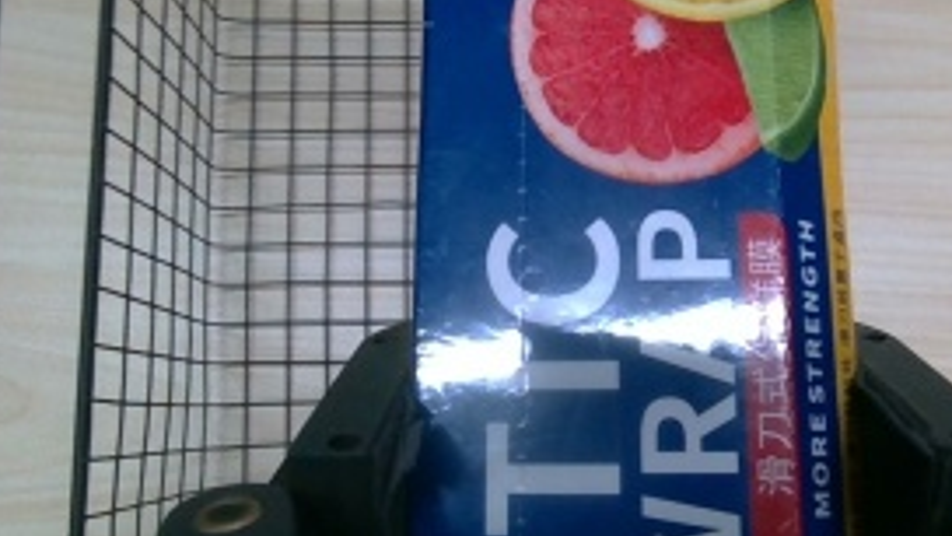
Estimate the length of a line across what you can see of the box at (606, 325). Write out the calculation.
Actual size ~ 4.8 cm
Edge pixels: (418, 325), (848, 325)
Size in pixels = 848 - 418 = 430 px
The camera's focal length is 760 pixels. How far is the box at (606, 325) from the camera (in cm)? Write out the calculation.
Distance from the camera = focal length * actual size / size in pixels = 760 * 4.8 / 430 = 8.5 cm
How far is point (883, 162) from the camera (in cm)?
27.5
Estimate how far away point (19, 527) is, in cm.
23.7
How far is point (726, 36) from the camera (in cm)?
9.0
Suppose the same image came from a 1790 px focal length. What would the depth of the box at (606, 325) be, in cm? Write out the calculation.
Distance from the camera = focal length * actual size / size in pixels = 1790 * 4.8 / 430 = 20.0 cm
